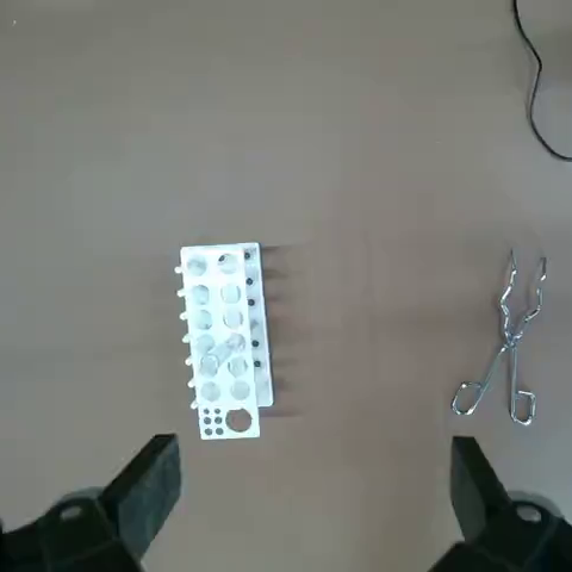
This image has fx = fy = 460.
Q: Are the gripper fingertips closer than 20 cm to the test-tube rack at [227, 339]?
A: no
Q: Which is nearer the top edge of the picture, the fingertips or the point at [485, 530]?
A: the fingertips
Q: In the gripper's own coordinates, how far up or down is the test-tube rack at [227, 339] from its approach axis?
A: down by 4.8 cm
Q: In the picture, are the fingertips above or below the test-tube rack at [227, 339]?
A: below
